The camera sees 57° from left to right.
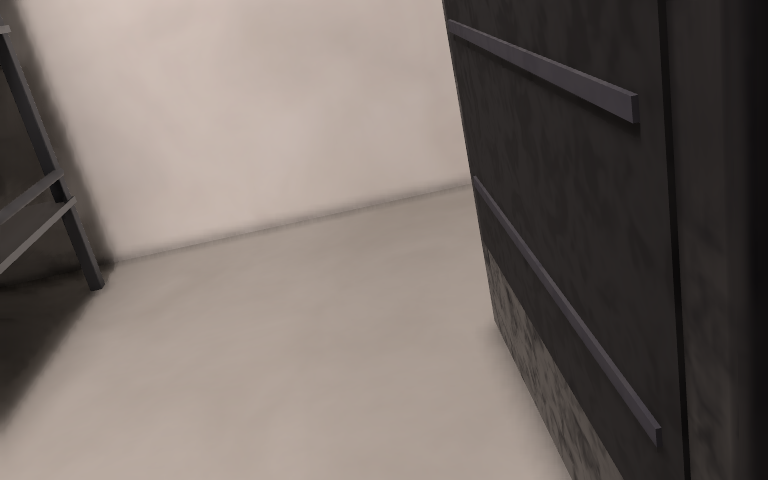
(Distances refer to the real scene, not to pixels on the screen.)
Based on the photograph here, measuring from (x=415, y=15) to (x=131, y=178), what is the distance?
837 mm

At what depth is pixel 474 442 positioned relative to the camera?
93.7cm

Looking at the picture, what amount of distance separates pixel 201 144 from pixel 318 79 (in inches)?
13.58

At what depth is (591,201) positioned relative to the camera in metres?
0.503

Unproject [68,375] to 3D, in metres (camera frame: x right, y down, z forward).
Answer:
(-0.603, 0.259, 1.354)

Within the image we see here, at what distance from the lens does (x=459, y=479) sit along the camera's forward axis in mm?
879

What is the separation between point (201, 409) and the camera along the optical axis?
3.765ft

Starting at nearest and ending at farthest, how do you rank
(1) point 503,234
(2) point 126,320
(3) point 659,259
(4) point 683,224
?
(4) point 683,224
(3) point 659,259
(1) point 503,234
(2) point 126,320

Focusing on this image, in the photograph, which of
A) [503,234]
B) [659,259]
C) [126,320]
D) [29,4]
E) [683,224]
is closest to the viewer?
[683,224]

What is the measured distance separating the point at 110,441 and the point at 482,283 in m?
0.705

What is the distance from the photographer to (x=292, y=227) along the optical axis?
6.177ft

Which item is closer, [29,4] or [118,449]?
[118,449]

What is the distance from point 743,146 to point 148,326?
1.368 m

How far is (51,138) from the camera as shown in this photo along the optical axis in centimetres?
178.6

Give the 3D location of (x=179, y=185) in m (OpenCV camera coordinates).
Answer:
(-0.536, -0.143, 1.855)

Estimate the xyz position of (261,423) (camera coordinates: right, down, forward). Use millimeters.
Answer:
(-186, 279, 1077)

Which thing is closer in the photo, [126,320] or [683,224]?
[683,224]

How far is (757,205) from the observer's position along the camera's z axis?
310mm

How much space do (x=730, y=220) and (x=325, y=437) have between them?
2.586 ft

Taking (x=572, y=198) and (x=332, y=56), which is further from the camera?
(x=332, y=56)

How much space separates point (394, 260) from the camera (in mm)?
1544

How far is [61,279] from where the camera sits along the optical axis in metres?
1.874

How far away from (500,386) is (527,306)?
0.242 m
